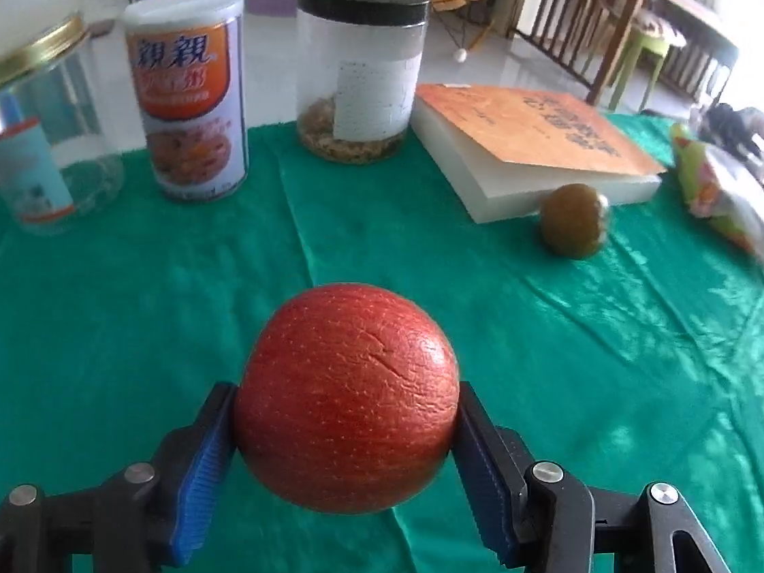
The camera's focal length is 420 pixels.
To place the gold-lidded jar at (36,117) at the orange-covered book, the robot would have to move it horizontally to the right in the image.
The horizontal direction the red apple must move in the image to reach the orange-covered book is right.
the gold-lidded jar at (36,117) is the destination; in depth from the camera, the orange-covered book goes closer
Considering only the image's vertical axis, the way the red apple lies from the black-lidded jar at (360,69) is down.
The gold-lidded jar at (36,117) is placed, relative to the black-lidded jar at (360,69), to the left in this shot.
